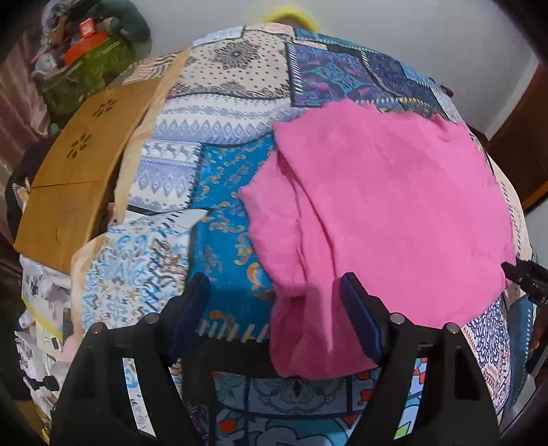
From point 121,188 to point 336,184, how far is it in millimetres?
263

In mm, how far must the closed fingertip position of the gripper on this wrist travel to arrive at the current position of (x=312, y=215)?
48

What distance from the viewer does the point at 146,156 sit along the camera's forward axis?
23.7cm

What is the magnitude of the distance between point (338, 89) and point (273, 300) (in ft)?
1.226

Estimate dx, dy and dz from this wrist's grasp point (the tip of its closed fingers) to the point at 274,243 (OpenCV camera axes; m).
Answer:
(0.000, -0.020, 0.007)

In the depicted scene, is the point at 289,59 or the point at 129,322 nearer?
the point at 129,322

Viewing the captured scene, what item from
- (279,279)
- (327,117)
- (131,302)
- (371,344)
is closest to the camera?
(371,344)

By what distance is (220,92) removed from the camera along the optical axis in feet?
1.033

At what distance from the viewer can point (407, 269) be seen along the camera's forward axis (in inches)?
4.61

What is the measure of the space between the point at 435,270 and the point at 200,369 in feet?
0.612

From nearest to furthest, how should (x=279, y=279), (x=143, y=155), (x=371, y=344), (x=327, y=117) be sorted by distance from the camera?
(x=371, y=344) → (x=279, y=279) → (x=327, y=117) → (x=143, y=155)

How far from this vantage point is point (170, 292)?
0.531 feet

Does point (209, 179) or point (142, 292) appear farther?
point (209, 179)

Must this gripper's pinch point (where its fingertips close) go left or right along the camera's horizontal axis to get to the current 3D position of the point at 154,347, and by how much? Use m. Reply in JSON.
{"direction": "left", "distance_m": 0.042}

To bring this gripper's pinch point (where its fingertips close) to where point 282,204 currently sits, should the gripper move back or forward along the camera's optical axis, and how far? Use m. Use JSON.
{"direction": "forward", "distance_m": 0.025}

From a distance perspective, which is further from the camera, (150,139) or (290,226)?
(150,139)

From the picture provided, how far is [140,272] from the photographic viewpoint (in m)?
0.160

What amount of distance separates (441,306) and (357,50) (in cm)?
60.7

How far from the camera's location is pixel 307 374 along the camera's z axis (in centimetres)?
9.5

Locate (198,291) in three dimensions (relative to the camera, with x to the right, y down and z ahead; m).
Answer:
(-0.041, 0.037, 0.103)

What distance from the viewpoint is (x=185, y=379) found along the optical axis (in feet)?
0.395

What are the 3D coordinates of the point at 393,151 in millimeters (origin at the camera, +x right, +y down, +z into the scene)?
(106, -63, 161)

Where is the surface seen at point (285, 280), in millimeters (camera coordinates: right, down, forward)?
(6, 35, 121)

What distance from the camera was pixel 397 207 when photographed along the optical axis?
0.137 metres

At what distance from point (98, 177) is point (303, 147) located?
13.64 inches

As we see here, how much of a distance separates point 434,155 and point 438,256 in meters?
0.116

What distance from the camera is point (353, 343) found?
9.2 centimetres
